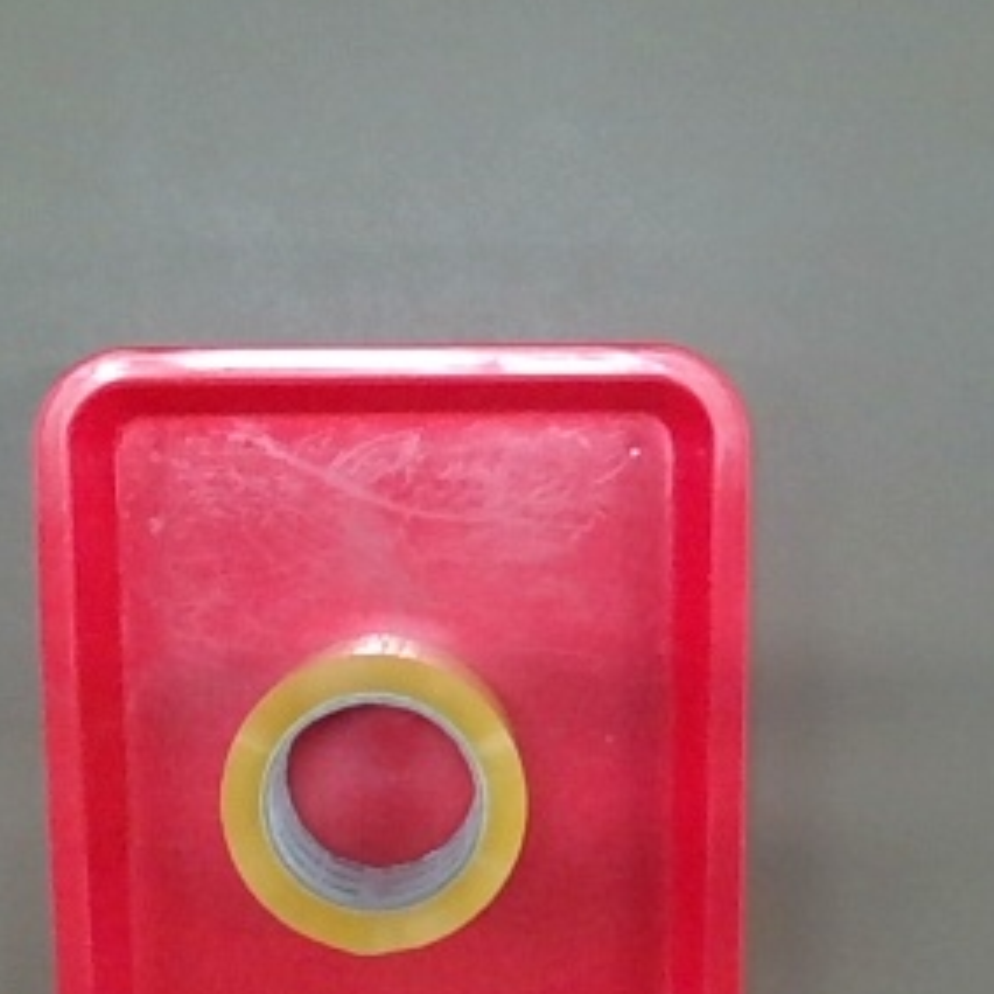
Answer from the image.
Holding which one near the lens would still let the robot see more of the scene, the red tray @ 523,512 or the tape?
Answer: The tape.
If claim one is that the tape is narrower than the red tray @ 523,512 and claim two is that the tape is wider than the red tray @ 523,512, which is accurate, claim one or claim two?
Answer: Claim one.
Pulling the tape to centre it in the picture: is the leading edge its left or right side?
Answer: Right.
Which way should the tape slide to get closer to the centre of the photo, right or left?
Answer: Right.
